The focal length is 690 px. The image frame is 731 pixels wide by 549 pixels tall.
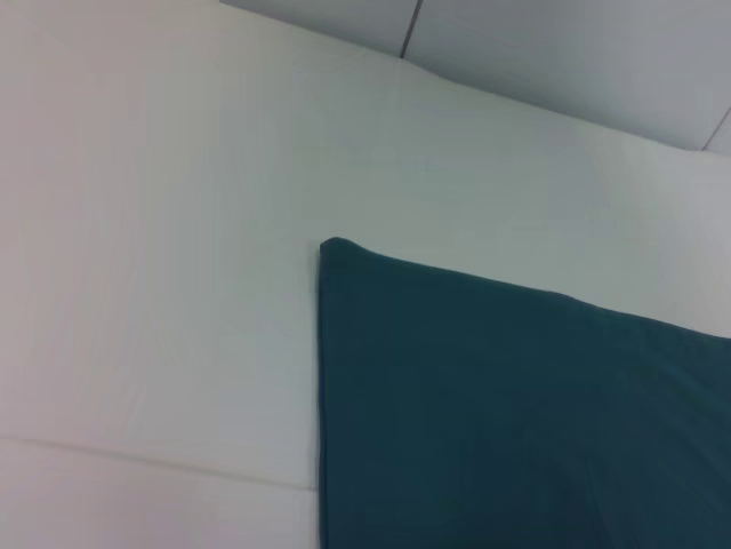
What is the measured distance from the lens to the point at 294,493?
12.14 inches

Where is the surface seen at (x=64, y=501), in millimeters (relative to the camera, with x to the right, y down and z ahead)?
(-115, 87, 276)

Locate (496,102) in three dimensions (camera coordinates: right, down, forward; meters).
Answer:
(0.151, -0.193, 0.763)

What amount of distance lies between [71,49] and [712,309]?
551 mm

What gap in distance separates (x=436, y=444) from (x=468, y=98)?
0.488m

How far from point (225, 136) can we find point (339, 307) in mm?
198

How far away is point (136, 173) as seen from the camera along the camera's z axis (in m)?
0.463

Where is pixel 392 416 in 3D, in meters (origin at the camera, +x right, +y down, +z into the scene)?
(0.018, 0.071, 0.358)

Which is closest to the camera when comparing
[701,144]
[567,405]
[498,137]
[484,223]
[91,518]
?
[91,518]

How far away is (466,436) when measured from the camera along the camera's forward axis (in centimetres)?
36.3

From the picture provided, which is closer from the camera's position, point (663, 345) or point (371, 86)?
point (663, 345)

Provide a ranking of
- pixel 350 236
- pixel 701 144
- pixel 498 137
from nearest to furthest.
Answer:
pixel 350 236 < pixel 498 137 < pixel 701 144

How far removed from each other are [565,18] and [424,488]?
594 mm

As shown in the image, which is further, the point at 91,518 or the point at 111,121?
the point at 111,121

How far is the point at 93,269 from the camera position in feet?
1.249

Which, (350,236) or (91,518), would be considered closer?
(91,518)

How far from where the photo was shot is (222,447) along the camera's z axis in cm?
31.6

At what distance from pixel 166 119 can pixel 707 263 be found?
469 mm

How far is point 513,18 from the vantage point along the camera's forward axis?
2.448 ft

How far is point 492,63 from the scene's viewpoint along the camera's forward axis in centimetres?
77.4

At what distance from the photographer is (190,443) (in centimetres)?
31.3

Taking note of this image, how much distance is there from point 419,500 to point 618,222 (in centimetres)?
39.3

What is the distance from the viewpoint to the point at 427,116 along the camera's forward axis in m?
0.680
